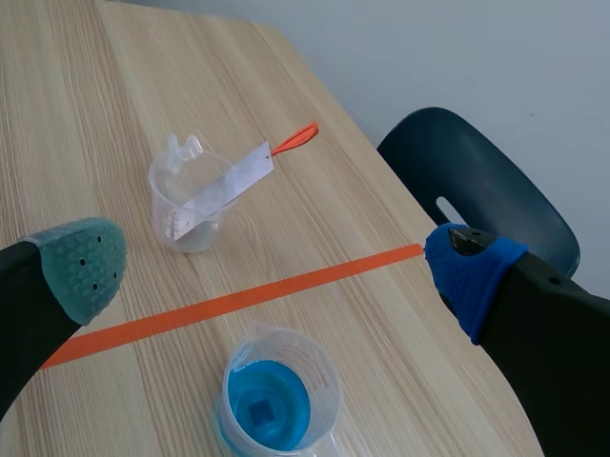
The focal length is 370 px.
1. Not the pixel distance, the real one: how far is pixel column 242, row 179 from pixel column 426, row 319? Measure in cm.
29.8 centimetres.
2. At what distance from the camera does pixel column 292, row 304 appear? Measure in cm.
43.1 centimetres.
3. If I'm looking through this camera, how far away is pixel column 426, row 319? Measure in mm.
488 millimetres.
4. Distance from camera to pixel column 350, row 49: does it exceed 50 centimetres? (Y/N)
Y.
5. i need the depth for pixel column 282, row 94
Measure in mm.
707 millimetres.
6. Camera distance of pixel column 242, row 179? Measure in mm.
387 millimetres.
